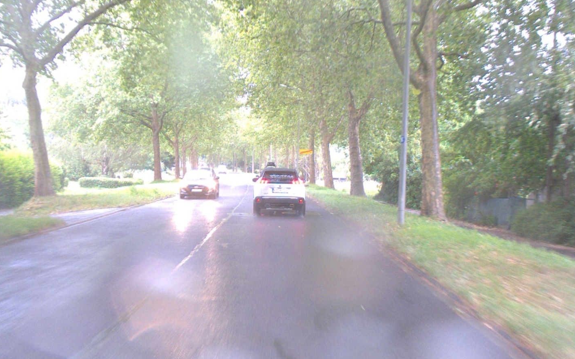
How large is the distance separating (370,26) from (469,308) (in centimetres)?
2099

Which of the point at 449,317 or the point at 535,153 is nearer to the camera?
the point at 449,317

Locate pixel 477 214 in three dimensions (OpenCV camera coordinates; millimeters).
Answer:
(10024, 1769, 34443)

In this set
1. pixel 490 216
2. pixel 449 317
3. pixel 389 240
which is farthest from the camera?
pixel 490 216

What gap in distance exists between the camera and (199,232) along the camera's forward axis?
16.1 metres

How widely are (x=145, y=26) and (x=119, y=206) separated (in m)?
8.03

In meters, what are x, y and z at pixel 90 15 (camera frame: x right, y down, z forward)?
(-8.90, -7.07, 29.68)

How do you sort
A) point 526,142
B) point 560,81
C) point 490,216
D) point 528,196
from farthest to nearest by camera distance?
point 490,216 > point 528,196 > point 526,142 > point 560,81

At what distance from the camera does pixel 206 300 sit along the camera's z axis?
25.2 ft

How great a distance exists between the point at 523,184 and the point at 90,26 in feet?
63.9

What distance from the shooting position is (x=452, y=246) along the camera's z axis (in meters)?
12.2

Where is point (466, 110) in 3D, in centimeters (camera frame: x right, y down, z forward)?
(684, -253, 2490)

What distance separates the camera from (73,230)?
16101mm

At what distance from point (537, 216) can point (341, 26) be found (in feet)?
33.7

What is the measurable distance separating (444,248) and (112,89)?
39.3 meters

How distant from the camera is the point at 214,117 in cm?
7201

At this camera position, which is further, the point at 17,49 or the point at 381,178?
the point at 381,178

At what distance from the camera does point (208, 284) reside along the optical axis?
28.8 ft

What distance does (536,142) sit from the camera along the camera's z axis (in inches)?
976

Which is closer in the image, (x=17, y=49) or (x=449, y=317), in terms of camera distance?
(x=449, y=317)

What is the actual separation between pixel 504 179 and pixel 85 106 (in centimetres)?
3630

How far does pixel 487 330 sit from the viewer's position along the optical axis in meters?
6.56

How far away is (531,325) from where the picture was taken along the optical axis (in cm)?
604
